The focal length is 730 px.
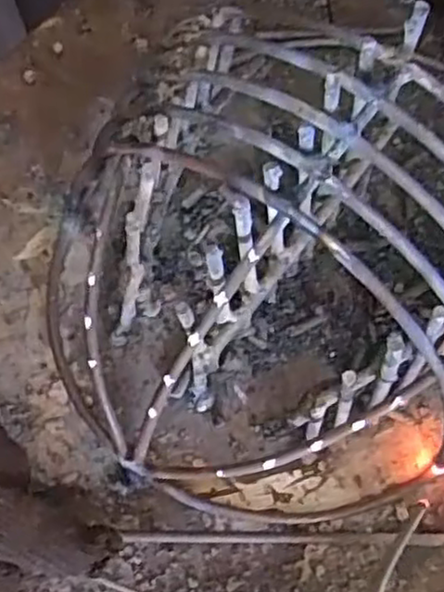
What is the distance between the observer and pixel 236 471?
29.7 cm

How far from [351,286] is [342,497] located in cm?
10.7

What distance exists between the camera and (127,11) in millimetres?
437

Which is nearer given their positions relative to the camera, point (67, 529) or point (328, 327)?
point (67, 529)

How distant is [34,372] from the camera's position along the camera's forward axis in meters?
0.351

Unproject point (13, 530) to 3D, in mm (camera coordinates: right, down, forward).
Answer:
(-75, 85, 265)

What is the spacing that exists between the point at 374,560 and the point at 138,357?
148 millimetres

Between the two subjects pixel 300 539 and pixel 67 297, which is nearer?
pixel 300 539

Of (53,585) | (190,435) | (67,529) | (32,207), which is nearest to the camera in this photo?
(67,529)

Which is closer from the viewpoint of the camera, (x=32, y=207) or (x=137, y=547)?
(x=137, y=547)

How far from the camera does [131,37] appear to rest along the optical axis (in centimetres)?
42.6

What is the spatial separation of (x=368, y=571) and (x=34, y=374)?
180 millimetres

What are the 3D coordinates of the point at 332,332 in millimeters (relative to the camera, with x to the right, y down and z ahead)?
(56, 18, 365)

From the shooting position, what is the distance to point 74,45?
0.424 meters

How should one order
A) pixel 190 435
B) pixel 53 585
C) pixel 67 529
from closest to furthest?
pixel 67 529, pixel 53 585, pixel 190 435

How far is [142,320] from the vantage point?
1.187 feet

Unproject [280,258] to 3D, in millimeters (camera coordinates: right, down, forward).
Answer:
(26, -16, 318)

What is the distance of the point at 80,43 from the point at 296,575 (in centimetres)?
30.8

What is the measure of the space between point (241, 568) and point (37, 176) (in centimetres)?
22.3

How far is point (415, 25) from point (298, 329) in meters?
0.147

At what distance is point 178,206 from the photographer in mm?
387

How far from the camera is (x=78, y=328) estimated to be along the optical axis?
36.3 centimetres

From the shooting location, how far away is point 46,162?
395mm
